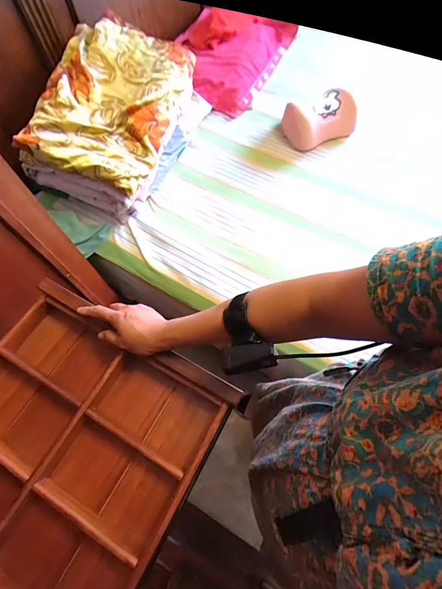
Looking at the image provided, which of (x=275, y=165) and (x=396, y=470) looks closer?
(x=396, y=470)

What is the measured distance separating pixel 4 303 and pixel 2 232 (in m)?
0.139

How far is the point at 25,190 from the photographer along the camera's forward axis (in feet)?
1.634

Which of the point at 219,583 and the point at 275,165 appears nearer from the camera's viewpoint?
the point at 219,583

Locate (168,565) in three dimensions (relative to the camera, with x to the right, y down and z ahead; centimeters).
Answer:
(-13.5, 69.5, 76.8)

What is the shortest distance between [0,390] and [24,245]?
10.01 inches

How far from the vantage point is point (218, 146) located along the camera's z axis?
3.575 ft

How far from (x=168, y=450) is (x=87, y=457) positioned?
123 mm

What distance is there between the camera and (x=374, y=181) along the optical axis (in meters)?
0.977

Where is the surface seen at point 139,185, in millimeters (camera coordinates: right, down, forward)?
(-237, -316, 848)

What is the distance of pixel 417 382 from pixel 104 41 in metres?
1.108

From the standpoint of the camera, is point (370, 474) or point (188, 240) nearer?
point (370, 474)

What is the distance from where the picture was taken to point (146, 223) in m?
0.948

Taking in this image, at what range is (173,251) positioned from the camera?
91.7 cm

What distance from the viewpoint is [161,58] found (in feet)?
2.888

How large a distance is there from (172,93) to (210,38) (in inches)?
25.29

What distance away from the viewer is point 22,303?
0.576 meters

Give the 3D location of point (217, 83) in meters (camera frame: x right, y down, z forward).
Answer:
(-0.014, -0.847, 1.172)

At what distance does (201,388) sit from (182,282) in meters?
0.481

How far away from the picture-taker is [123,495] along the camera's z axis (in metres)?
0.438

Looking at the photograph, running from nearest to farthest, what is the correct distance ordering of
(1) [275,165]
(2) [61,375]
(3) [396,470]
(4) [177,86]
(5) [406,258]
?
1. (3) [396,470]
2. (5) [406,258]
3. (2) [61,375]
4. (4) [177,86]
5. (1) [275,165]

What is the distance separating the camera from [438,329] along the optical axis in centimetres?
23.8

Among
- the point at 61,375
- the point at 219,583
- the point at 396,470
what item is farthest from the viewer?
the point at 219,583
